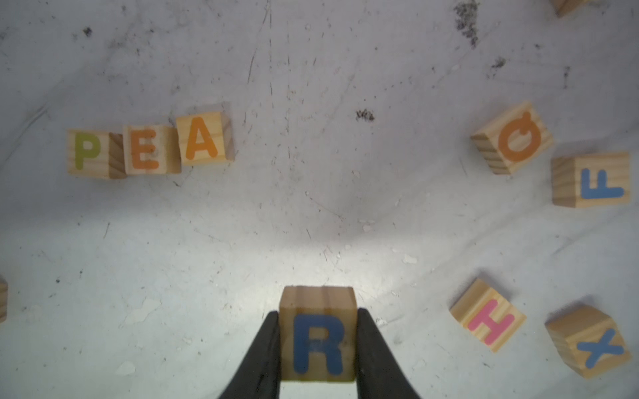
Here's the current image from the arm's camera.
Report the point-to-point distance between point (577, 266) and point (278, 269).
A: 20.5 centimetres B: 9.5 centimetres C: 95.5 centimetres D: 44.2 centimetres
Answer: A
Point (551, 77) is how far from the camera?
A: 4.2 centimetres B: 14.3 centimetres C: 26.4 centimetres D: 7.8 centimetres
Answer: B
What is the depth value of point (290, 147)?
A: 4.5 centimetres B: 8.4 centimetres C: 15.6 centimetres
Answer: C
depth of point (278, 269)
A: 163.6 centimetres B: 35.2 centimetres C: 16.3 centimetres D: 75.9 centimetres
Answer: C
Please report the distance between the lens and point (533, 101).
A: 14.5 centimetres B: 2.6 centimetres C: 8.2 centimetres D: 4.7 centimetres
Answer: A
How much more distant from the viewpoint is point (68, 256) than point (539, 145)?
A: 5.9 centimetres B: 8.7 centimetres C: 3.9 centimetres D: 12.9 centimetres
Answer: C
